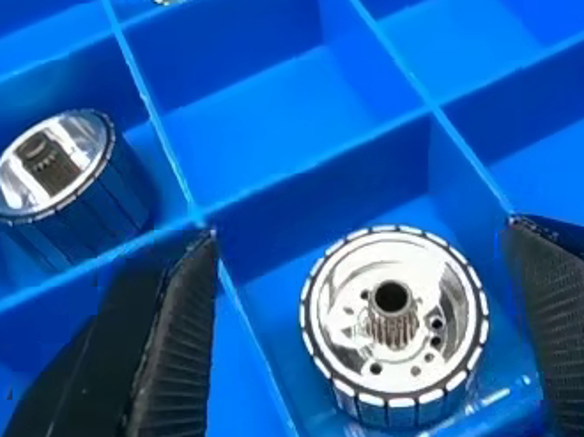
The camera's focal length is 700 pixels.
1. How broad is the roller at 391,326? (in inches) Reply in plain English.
A gripper closing on the roller at 391,326 needs an opening of about 1.4 inches.
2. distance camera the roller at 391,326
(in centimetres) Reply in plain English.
The roller at 391,326 appears at a camera distance of 13.1 centimetres.
